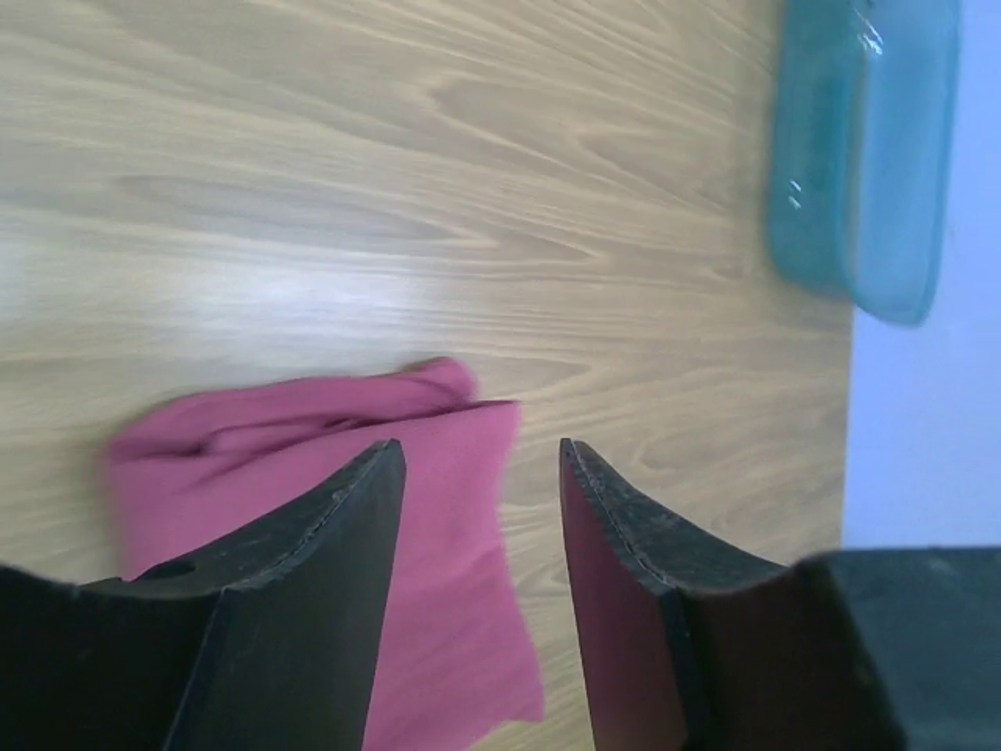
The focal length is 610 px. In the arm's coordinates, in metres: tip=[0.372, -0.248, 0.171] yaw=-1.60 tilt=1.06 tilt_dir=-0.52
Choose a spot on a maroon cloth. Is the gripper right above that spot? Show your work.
Maroon cloth: at (216, 457)
Going straight down, the gripper lands at: (272, 422)
Gap right in the image ~ -0.023 m
Gap up in the image ~ -0.014 m
Image right, in the arm's axes = (cos(yaw), sin(yaw)) = (cos(-1.60), sin(-1.60)) = (-0.029, -1.000)
Image up, in the arm's axes = (-sin(yaw), cos(yaw)) = (1.000, -0.029)
Move = gap right * image right + gap up * image up = -0.023 * (-0.029, -1.000) + (-0.014) * (1.000, -0.029) = (-0.013, 0.023) m
Target = tip + move = (0.372, -0.248) + (-0.013, 0.023) = (0.359, -0.225) m
Length of the move = sqrt((-0.013)**2 + 0.023**2) = 0.026 m
Lined up (within 0.02 m)? 0.026 >= 0.02, so no
